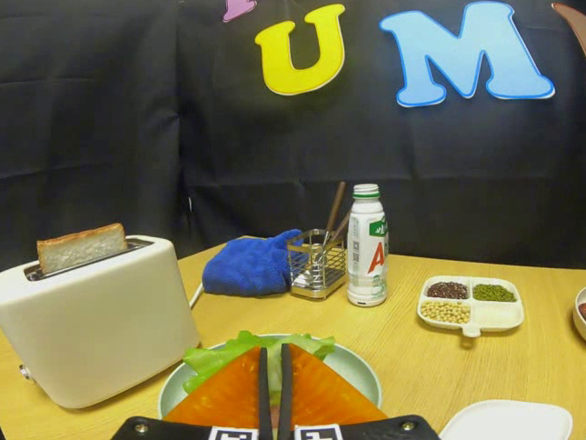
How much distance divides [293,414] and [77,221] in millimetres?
1069

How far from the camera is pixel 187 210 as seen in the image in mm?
1150

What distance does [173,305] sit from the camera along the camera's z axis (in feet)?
1.00

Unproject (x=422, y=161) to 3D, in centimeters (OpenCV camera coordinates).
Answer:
(28.0, -14.7, 59.3)

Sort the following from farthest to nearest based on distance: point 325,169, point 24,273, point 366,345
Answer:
1. point 325,169
2. point 366,345
3. point 24,273

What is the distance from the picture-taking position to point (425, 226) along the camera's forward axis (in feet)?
2.03

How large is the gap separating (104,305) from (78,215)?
2.746ft

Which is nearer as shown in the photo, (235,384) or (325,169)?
(235,384)

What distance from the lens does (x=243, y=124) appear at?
87.3 centimetres

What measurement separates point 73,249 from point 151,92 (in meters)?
0.99

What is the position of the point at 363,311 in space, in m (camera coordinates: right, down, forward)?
(0.110, 0.159, 0.427)

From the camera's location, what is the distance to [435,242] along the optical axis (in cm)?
61.4

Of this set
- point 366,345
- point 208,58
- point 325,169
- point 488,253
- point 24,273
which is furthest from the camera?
point 208,58

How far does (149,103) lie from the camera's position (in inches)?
38.55

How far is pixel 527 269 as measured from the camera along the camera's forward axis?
0.46m

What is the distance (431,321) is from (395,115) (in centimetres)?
49.7

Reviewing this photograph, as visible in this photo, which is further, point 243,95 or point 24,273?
point 243,95

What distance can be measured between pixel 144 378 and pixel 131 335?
6.8 centimetres

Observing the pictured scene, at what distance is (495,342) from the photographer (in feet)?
0.93

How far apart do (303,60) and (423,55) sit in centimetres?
32.8

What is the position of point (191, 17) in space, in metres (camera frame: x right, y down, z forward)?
(-0.413, -0.999, 0.926)

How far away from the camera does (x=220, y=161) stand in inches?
38.01

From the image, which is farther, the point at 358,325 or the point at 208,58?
the point at 208,58
